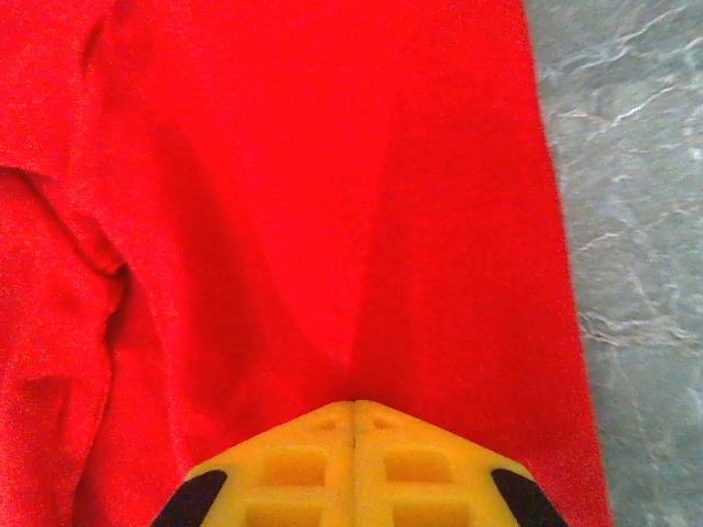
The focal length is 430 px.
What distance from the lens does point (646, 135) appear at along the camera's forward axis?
3.00 inches

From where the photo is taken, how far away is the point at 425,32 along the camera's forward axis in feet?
0.260

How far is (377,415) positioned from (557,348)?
1.42 inches

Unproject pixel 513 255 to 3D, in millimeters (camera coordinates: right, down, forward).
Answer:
(30, -1, 80)

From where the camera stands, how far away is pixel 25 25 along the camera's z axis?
0.341ft

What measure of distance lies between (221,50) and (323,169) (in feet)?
0.111

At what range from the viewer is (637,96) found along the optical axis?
76 millimetres

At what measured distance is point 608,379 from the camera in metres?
0.083

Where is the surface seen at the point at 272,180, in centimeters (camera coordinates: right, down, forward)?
(-1.7, -1.7, 9.1)

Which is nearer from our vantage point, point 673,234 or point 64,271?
point 673,234

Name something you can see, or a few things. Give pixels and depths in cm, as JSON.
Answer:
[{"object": "t-shirt", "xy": [329, 164], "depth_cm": 8.7}]

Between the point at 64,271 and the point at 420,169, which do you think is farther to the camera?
the point at 64,271

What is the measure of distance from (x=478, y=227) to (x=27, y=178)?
10.7 cm

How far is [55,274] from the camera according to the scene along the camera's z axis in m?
0.105

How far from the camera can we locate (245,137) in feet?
0.301

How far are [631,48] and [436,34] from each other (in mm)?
35

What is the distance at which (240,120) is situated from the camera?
3.61 inches
